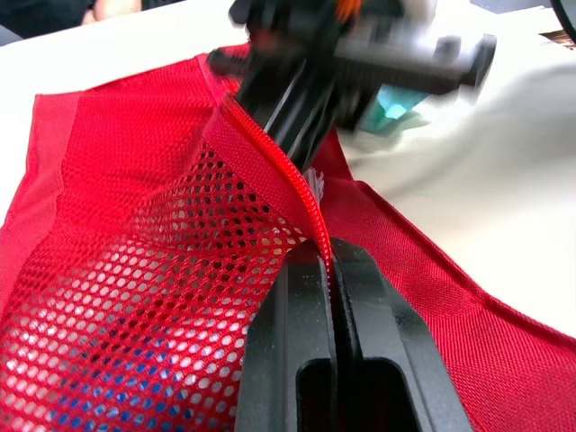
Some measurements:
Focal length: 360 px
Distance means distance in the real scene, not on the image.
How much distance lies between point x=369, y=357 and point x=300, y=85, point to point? 93 millimeters.
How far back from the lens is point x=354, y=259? 76 millimeters.
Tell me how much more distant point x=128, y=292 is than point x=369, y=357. 59 millimeters.
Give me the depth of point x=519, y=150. 196 millimeters.
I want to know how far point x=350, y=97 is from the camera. 138 millimeters.
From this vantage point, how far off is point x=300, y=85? 120 millimeters.
